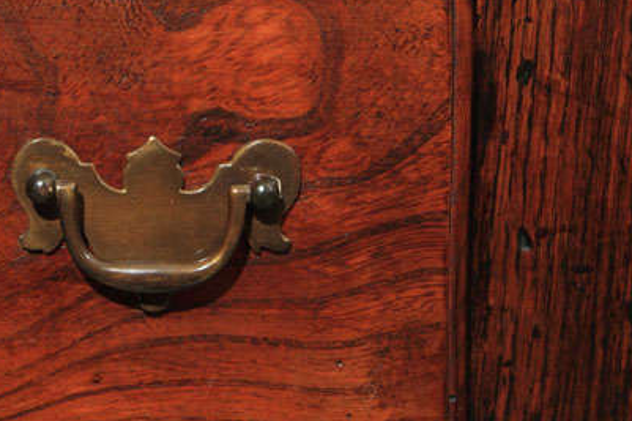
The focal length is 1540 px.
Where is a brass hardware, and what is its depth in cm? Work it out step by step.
Pixel: (153, 215)
Edge pixels: (27, 215), (295, 201)
Size in the image = √((295 − 27)² + (215 − 201)²) = 268 px
Actual size ≈ 8.2 cm
Depth = focal length × actual size ÷ size in the image = 1540 × 8.2 ÷ 268 = 47.1 cm
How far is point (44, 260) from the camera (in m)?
0.476
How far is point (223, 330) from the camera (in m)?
0.476
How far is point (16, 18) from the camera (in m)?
0.466
